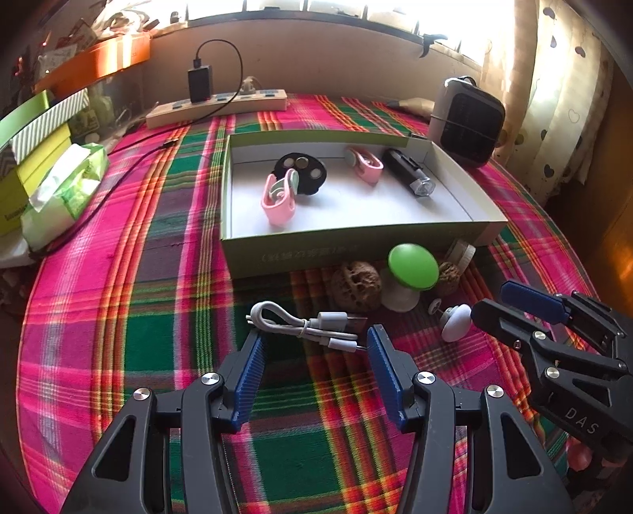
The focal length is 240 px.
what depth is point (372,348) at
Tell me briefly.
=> It's roughly 0.107 meters from the lens.
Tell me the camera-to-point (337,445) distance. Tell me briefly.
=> The depth is 0.099 meters.
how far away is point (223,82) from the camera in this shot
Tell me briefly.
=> Its depth is about 0.415 meters.
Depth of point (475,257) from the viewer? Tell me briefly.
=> Depth: 0.189 meters.
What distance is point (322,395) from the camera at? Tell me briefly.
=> About 0.114 meters from the camera.
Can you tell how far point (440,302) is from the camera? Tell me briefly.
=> 0.144 meters, roughly.
